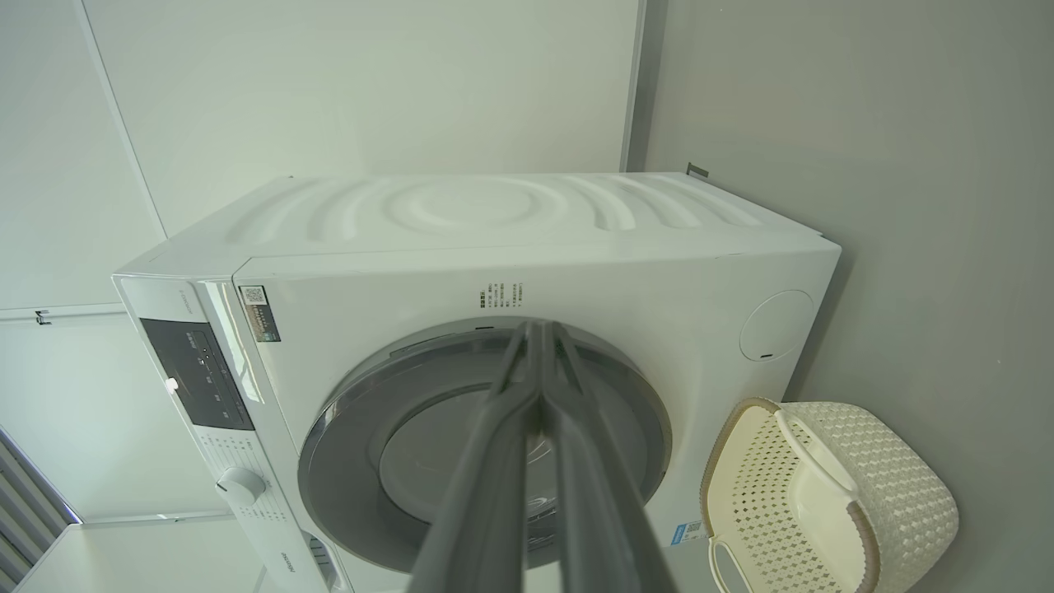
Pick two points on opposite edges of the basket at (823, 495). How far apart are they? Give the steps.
Actual span ≈ 26.4 cm
Edges: (701, 495), (950, 495)
Span in the image = 950 - 701 = 249 px
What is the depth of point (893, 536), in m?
0.325
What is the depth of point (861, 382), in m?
0.442
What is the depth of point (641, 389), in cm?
43.8
